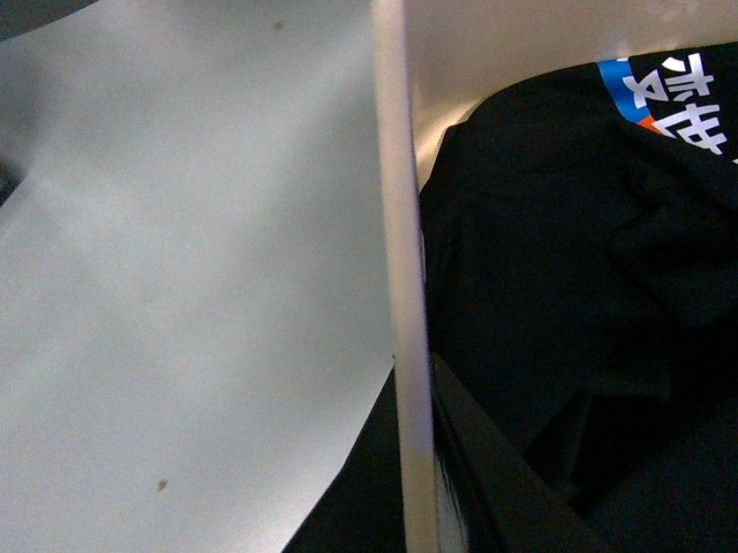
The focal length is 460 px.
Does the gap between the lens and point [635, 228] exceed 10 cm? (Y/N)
Y

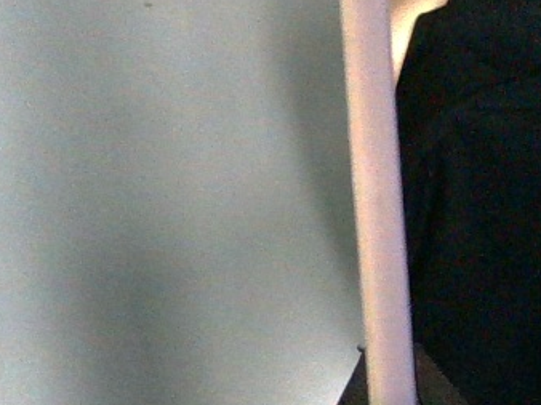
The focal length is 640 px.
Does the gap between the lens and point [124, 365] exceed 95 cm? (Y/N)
N

